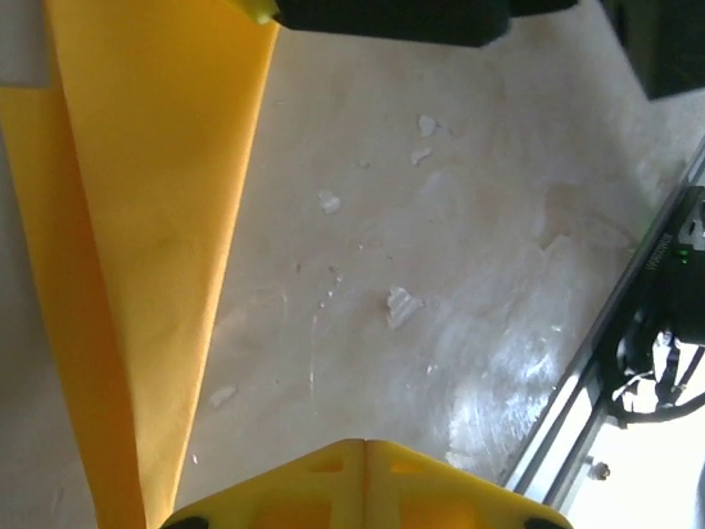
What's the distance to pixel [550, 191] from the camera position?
22.2 cm.
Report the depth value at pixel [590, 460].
27.5 cm.
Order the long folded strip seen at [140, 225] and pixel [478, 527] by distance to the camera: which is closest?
Pixel [478, 527].
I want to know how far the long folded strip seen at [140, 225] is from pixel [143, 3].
4.3 cm.
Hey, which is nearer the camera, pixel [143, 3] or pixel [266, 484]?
Pixel [266, 484].
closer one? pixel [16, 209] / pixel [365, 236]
Pixel [16, 209].
